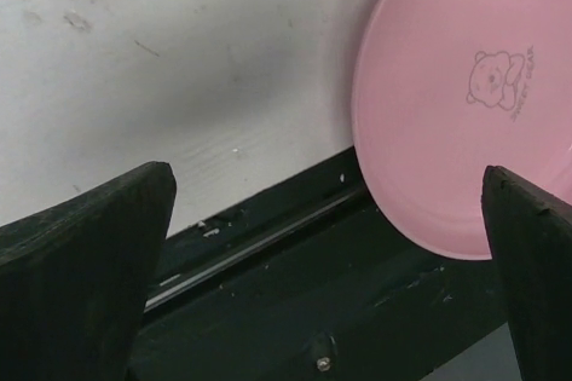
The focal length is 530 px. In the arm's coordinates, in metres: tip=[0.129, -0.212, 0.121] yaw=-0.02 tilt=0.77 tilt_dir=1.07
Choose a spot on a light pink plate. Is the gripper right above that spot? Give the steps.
Light pink plate: pixel (508, 56)
Where the gripper would land: (240, 100)
Offset right in the image: about 0.154 m
Offset up in the image: about 0.016 m
Image right, in the arm's axes = (cos(yaw), sin(yaw)) = (cos(-0.02), sin(-0.02)) = (1.000, -0.020)
Image up, in the arm's axes = (-sin(yaw), cos(yaw)) = (0.020, 1.000)
Move = offset right * image right + offset up * image up = 0.154 * (1.000, -0.020) + 0.016 * (0.020, 1.000) = (0.154, 0.013) m
Goal = tip + move = (0.129, -0.212) + (0.154, 0.013) = (0.283, -0.199) m
Distance to move = sqrt(0.154^2 + 0.013^2) = 0.155 m
Lined up (within 0.02 m)? 0.155 >= 0.02, so no
